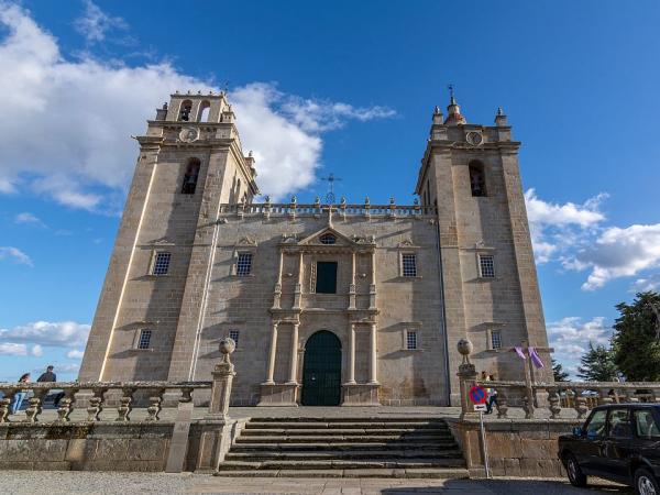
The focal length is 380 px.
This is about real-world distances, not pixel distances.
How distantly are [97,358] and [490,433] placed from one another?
1977 cm

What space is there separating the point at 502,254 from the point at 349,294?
9.76 metres

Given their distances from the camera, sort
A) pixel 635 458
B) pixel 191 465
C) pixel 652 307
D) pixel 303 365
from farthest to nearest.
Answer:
pixel 652 307
pixel 303 365
pixel 191 465
pixel 635 458

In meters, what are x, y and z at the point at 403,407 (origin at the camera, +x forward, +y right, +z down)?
(19.02, 3.67, 8.02)

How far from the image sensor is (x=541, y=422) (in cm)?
1035

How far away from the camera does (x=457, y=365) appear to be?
20.2 m

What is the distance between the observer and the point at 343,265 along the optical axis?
23016mm

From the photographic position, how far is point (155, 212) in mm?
24641

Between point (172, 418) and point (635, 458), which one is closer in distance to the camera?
point (635, 458)

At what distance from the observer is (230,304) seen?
72.3 feet

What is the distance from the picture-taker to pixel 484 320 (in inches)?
846

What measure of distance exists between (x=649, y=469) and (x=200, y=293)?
66.5ft

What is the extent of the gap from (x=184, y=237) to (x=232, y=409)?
11238mm

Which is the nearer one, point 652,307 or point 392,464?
point 392,464

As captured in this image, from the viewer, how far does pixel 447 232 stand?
23656 mm

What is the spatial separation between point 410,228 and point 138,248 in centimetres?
1708

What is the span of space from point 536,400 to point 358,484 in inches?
559

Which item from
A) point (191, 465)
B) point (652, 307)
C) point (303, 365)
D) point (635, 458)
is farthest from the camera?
point (652, 307)

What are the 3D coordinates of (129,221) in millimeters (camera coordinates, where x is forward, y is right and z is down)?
(23938, -12668, -1631)

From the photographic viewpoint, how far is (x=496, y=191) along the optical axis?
25.2 meters

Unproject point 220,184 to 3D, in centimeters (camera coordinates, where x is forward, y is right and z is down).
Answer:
(2530, -730, -422)

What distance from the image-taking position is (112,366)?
2062 centimetres

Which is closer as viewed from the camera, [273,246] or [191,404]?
[191,404]
